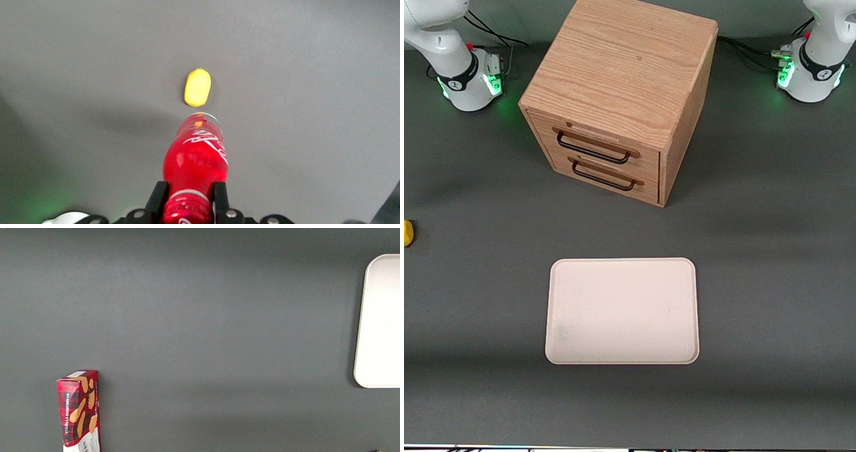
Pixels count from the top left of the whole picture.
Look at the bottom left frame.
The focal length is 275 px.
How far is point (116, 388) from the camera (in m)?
0.551
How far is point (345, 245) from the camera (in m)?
0.514
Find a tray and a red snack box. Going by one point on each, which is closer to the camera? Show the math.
Tray: pixel (377, 323), depth ≈ 53.7 cm
Red snack box: pixel (81, 425), depth ≈ 47.9 cm
Compare the depths: 47.9 < 53.7
Closer: red snack box
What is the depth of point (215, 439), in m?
0.571
